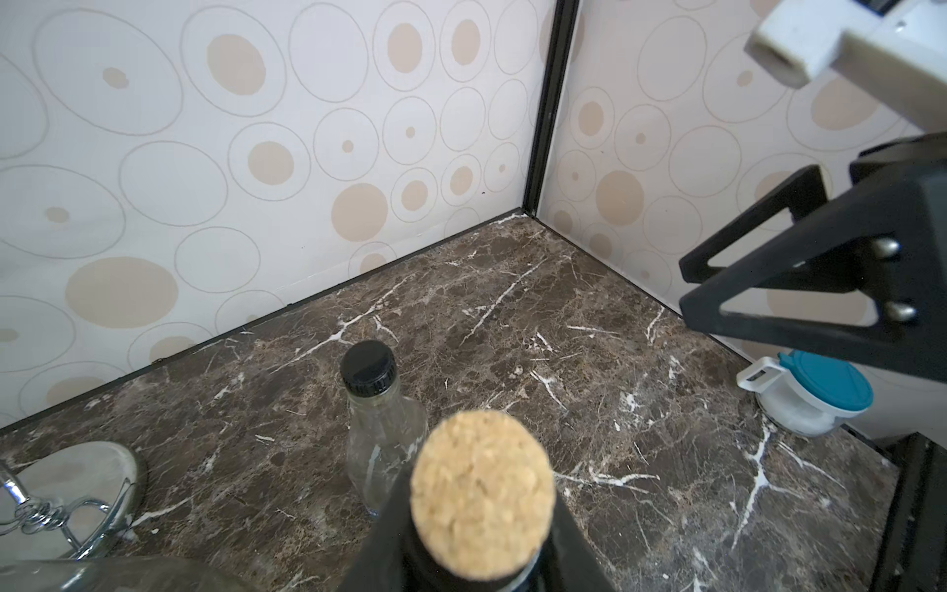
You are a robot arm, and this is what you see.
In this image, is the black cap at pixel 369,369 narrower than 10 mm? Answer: No
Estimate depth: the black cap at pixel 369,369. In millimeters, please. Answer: 176
